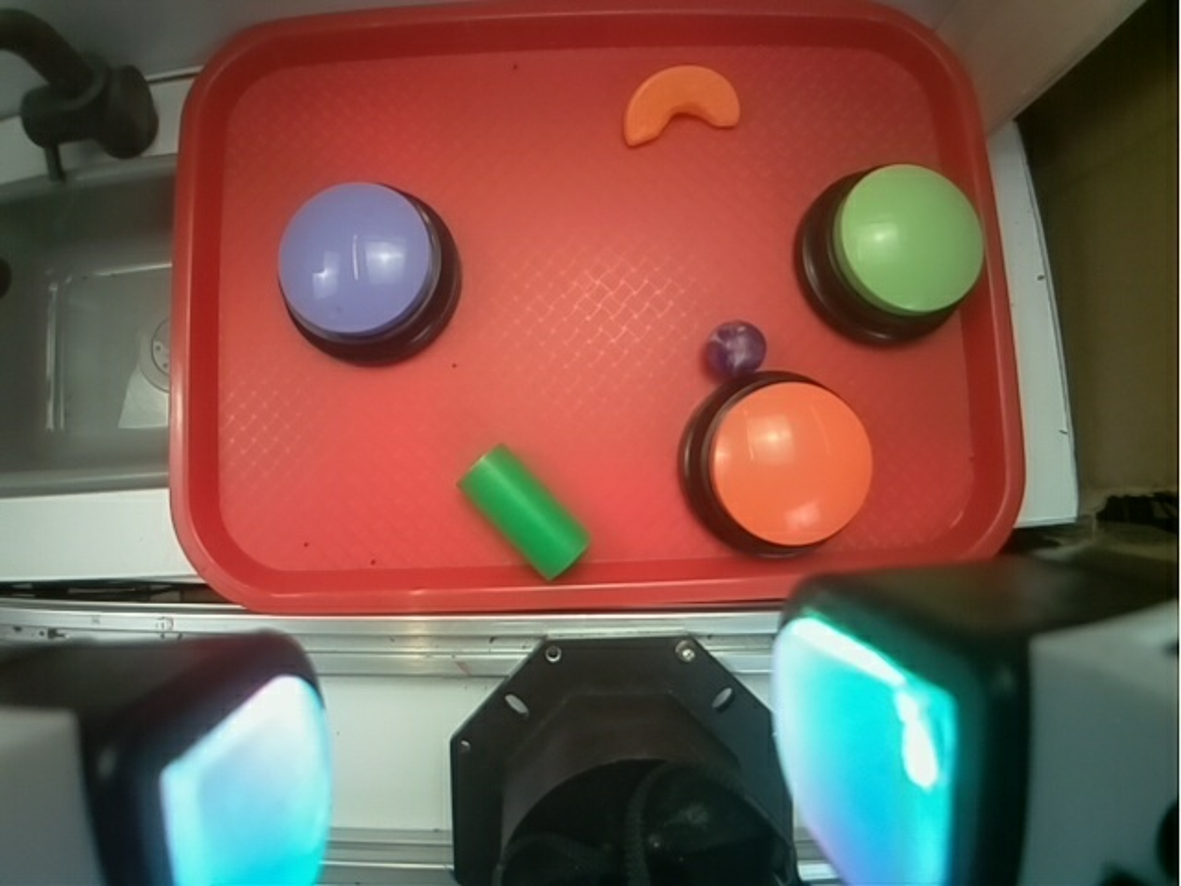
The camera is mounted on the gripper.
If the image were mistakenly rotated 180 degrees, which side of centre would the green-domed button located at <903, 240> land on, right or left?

left

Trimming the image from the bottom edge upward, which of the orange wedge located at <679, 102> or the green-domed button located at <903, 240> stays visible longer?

the orange wedge

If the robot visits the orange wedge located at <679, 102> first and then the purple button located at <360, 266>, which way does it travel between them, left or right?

left

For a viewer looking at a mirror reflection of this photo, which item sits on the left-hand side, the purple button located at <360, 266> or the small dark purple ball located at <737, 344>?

the small dark purple ball

